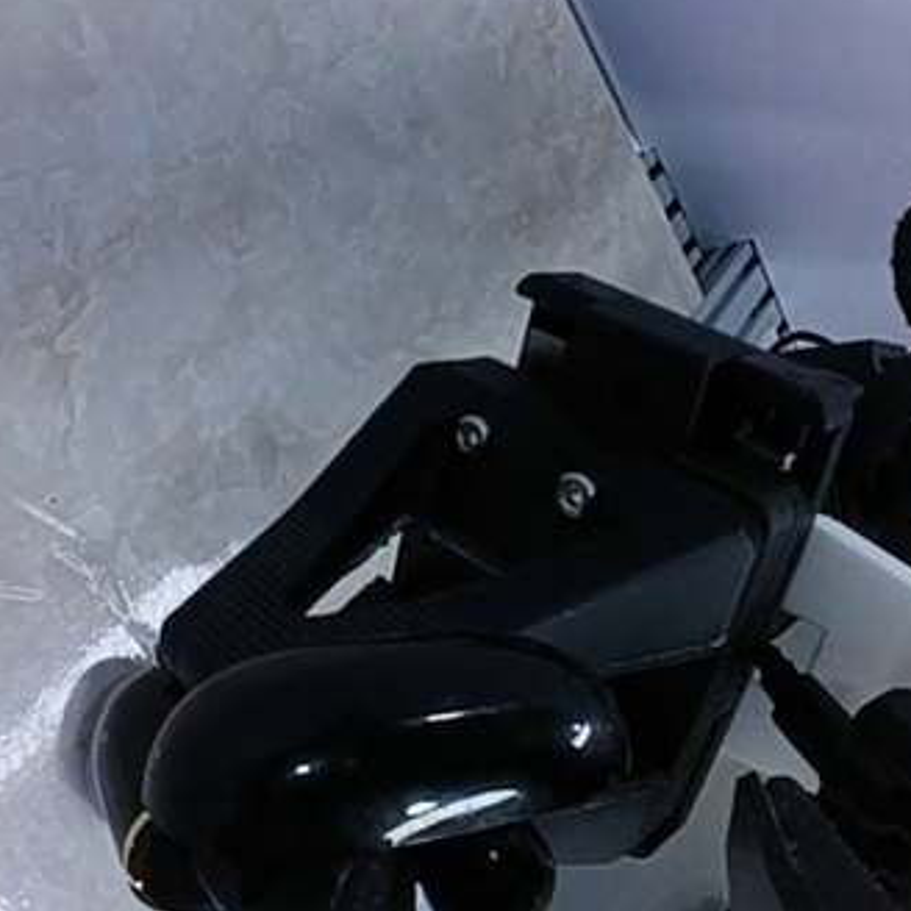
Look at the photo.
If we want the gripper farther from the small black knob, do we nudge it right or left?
right

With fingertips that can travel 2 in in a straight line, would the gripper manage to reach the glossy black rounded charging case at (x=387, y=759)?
yes

